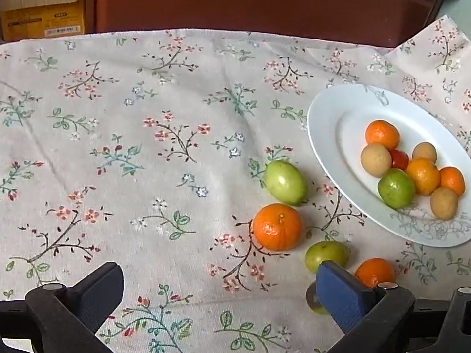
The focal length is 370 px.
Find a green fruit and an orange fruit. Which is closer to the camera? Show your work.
Green fruit: at (284, 181), depth ≈ 26.1 cm
Orange fruit: at (276, 226), depth ≈ 23.1 cm
Comparison: 23.1 < 26.1
Closer: orange fruit
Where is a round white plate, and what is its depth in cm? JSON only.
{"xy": [342, 112], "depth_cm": 35.0}
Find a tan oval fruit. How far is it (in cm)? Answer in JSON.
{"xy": [374, 157], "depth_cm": 29.2}
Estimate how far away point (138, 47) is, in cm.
36.2
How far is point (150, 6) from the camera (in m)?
0.356
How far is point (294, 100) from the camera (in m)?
0.360
